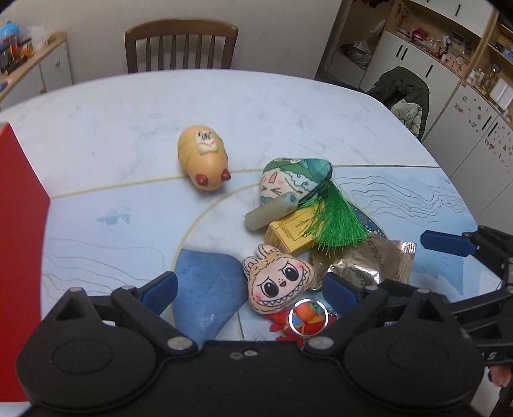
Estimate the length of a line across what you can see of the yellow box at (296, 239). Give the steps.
Real span ≈ 3.3 cm
Edge pixels: (286, 216), (303, 252)
Span in pixels = sqrt((303 - 286)^2 + (252 - 216)^2) = 40 px
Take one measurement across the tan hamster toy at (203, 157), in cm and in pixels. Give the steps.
Real span ≈ 4.5 cm
Edge pixels: (180, 165), (225, 151)
Span in pixels = sqrt((225 - 180)^2 + (165 - 151)^2) = 47 px
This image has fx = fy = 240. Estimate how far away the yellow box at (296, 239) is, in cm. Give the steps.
Depth = focal length * real span / span in pixels = 240 * 3.3 / 40 = 19.8 cm
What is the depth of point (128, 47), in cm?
63.9
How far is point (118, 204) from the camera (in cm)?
20.9
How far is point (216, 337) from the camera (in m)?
0.163
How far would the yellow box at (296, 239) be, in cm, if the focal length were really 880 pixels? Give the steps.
Depth = focal length * real span / span in pixels = 880 * 3.3 / 40 = 72.6 cm
